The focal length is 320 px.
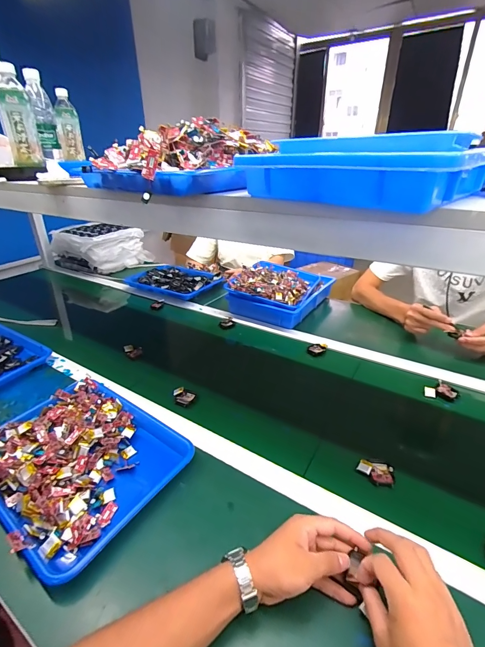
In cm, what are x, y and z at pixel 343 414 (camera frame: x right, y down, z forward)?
(34.0, 30.8, 112.4)

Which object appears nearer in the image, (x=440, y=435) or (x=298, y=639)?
(x=298, y=639)

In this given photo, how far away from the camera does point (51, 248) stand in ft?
4.433

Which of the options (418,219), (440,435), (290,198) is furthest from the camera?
(440,435)

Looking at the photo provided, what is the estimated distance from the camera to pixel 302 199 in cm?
33.2

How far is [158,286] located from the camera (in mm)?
1124

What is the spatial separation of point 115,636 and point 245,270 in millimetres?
916

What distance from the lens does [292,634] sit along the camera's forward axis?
1.175 feet

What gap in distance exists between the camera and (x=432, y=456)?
3.357 feet

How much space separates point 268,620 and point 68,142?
1084 millimetres

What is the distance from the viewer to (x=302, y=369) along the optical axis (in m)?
0.825

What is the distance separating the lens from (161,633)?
0.310m

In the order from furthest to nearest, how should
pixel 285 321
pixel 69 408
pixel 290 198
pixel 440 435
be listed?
pixel 440 435
pixel 285 321
pixel 69 408
pixel 290 198

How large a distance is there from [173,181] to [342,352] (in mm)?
617

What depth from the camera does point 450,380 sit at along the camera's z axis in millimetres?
707

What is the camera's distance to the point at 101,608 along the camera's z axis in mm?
374

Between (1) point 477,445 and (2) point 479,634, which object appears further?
(1) point 477,445

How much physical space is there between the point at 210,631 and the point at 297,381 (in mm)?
548

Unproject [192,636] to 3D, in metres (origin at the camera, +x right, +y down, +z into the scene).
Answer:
(-0.049, 0.299, 0.317)

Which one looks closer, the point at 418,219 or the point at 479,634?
the point at 418,219

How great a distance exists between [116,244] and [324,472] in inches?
44.74

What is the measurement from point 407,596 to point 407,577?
1.6cm

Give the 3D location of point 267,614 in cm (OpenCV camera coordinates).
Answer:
(2.7, 32.2, 37.0)
